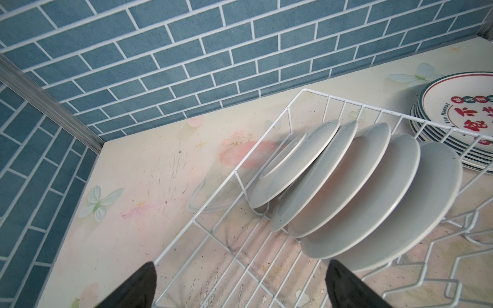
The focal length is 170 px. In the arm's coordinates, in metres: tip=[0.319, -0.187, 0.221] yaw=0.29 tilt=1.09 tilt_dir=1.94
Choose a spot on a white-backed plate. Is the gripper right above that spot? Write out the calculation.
White-backed plate: pixel (305, 187)
Where the gripper would land: (260, 288)
Offset right in the image: about 0.063 m
Offset up in the image: about 0.079 m
Image right, in the arm's axes = (cos(yaw), sin(yaw)) = (cos(0.29), sin(0.29)) = (0.958, 0.286)
Image up, in the arm's axes = (-sin(yaw), cos(yaw)) = (-0.286, 0.958)
Move = offset right * image right + offset up * image up = 0.063 * (0.958, 0.286) + 0.079 * (-0.286, 0.958) = (0.038, 0.094) m
New position = tip + move = (0.319, -0.187) + (0.038, 0.094) = (0.357, -0.093) m
Length of the move = sqrt(0.038^2 + 0.094^2) = 0.101 m
Lined up (within 0.02 m)? 0.101 >= 0.02, so no
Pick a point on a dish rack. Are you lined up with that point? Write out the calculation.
Dish rack: pixel (411, 291)
Where the gripper would land: (260, 288)
Offset right in the image: about 0.204 m
Offset up in the image: about -0.007 m
Image right, in the arm's axes = (cos(yaw), sin(yaw)) = (cos(0.29), sin(0.29)) = (0.958, 0.286)
Image up, in the arm's axes = (-sin(yaw), cos(yaw)) = (-0.286, 0.958)
Move = offset right * image right + offset up * image up = 0.204 * (0.958, 0.286) + (-0.007) * (-0.286, 0.958) = (0.197, 0.052) m
New position = tip + move = (0.319, -0.187) + (0.197, 0.052) = (0.516, -0.135) m
Length of the move = sqrt(0.197^2 + 0.052^2) = 0.204 m
Lined up (within 0.02 m)? 0.204 >= 0.02, so no
